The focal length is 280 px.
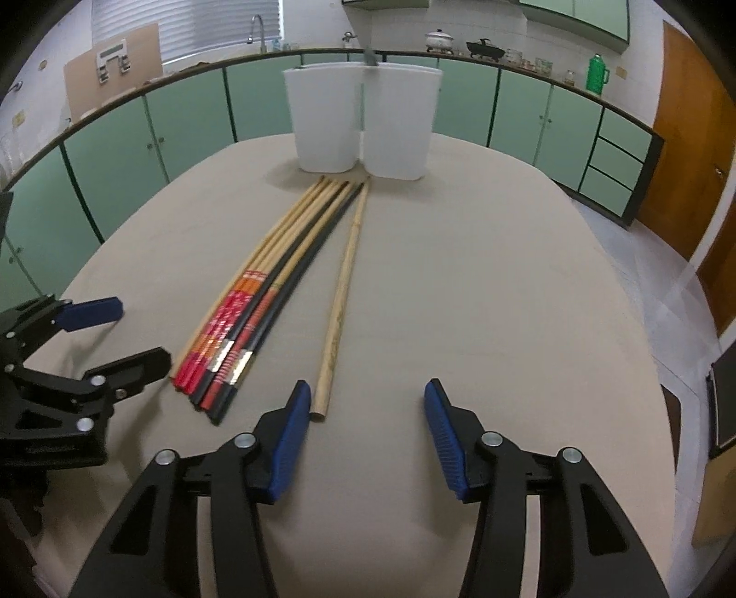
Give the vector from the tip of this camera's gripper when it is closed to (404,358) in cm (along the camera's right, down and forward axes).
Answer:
(1.7, -1.5, 0.8)

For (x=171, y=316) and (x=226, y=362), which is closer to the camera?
(x=226, y=362)

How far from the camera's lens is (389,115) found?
211 millimetres

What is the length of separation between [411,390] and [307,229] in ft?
0.46

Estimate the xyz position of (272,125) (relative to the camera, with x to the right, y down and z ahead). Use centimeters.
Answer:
(-54.7, -107.9, 129.5)

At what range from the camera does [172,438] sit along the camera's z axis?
0.10m

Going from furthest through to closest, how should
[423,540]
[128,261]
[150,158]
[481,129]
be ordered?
[481,129]
[150,158]
[128,261]
[423,540]

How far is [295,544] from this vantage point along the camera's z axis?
8.1cm

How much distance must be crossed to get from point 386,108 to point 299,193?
0.12 metres

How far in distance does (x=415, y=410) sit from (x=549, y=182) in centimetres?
35.6

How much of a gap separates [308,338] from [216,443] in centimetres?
7.2

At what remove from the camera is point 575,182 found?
1375mm

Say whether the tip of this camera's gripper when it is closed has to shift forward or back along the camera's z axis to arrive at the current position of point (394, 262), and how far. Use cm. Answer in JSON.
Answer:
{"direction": "forward", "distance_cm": 5.2}

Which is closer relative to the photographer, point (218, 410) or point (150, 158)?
point (218, 410)

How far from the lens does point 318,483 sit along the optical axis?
9.9 centimetres

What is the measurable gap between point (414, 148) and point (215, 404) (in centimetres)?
26.4

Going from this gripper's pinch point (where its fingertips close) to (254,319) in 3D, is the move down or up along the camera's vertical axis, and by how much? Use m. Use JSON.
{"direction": "up", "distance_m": 0.033}

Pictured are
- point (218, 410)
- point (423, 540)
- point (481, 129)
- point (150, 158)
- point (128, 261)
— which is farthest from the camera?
point (481, 129)

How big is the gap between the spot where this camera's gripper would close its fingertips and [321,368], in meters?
0.03

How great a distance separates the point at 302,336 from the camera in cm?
14.6

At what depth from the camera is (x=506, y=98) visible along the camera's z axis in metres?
1.31

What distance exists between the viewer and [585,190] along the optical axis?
135.3cm

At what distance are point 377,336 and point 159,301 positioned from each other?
156mm

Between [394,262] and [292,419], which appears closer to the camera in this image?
[292,419]

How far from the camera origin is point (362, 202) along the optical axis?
230mm

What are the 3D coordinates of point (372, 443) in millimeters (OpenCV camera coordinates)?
(2, 55, 110)

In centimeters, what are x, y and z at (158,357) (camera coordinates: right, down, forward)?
(-10.6, 2.2, 11.3)
